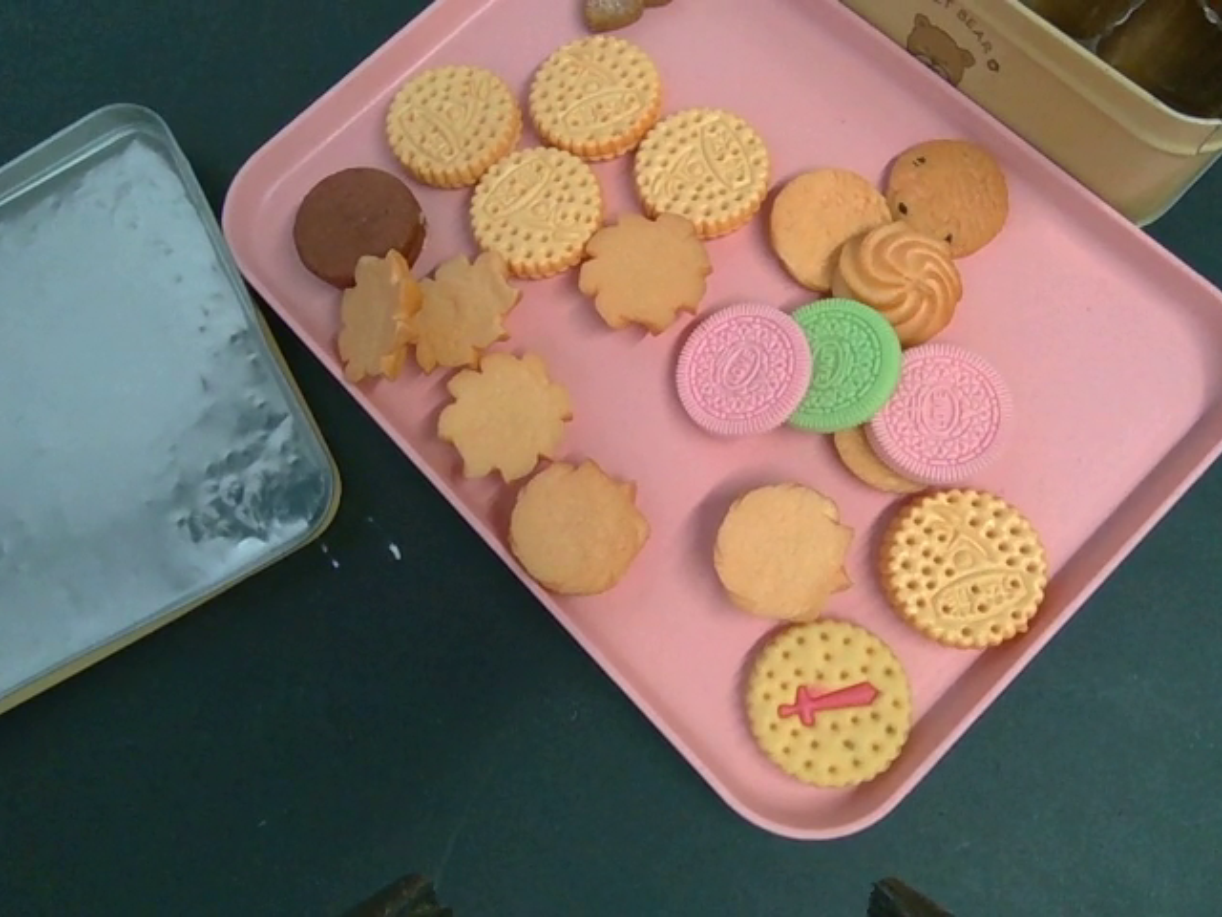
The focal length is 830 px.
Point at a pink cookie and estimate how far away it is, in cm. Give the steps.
Position in the image: (743, 354)
Opposite edges: (678, 369), (810, 369)
Apparent size = 810 - 678 = 132 px
Real size: about 4.2 cm
Distance from the camera = focal length * real size / apparent size = 830 * 4.2 / 132 = 26.4 cm
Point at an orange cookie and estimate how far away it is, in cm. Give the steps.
Position in the image: (642, 276)
Opposite edges: (594, 303), (700, 239)
Apparent size = sqrt((700 - 594)^2 + (303 - 239)^2) = 124 px
Real size: about 4.1 cm
Distance from the camera = focal length * real size / apparent size = 830 * 4.1 / 124 = 27.4 cm
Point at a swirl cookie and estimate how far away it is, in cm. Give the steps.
Position in the image: (896, 266)
Opposite edges: (850, 241), (952, 315)
Apparent size = sqrt((952 - 850)^2 + (315 - 241)^2) = 126 px
Real size: about 4.0 cm
Distance from the camera = focal length * real size / apparent size = 830 * 4.0 / 126 = 26.3 cm
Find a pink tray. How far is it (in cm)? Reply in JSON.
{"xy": [1108, 333], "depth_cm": 26.7}
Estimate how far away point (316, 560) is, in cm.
27.5
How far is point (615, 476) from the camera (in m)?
0.270
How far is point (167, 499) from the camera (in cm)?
27.9
